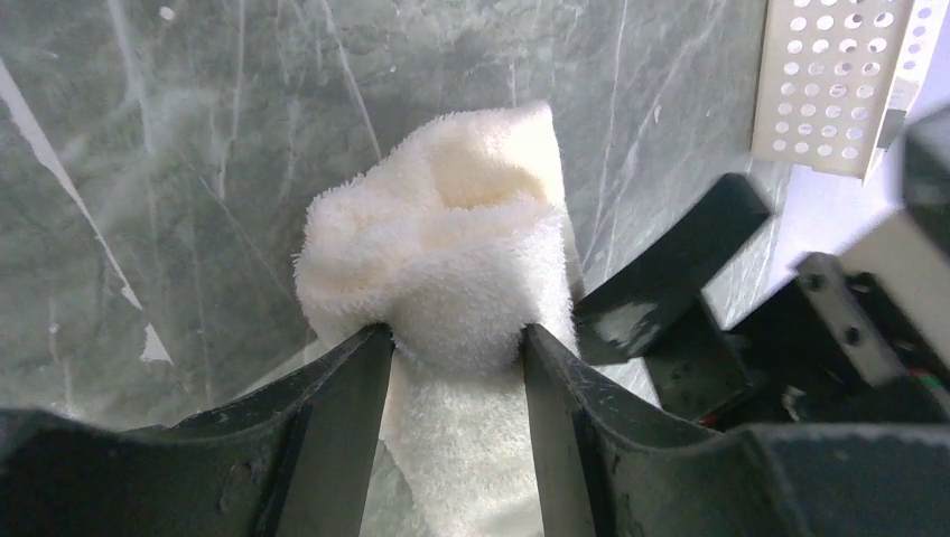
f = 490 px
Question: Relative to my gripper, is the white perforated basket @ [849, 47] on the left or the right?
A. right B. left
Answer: A

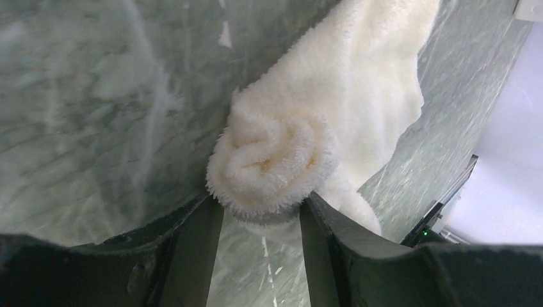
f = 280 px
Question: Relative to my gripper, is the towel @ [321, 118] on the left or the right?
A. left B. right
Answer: B

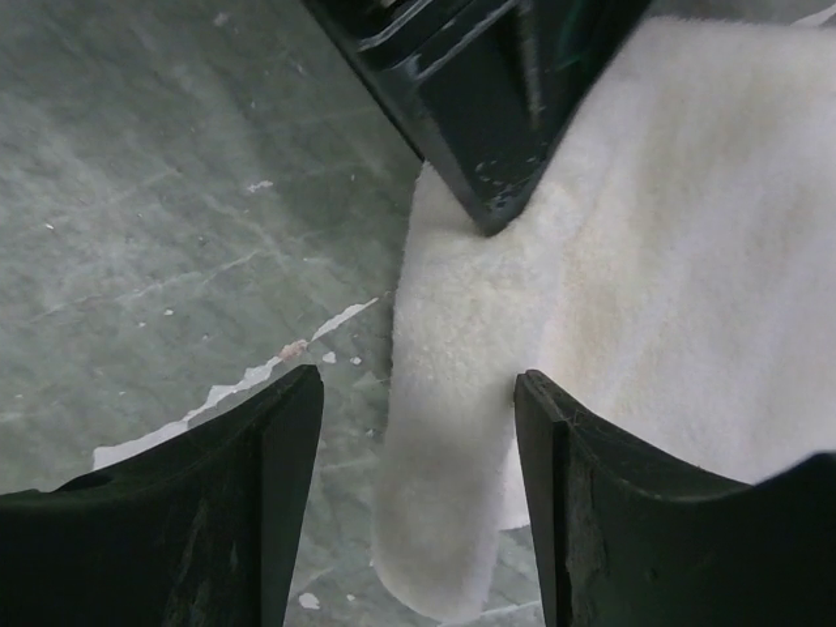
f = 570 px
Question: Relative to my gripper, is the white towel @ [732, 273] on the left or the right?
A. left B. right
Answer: B

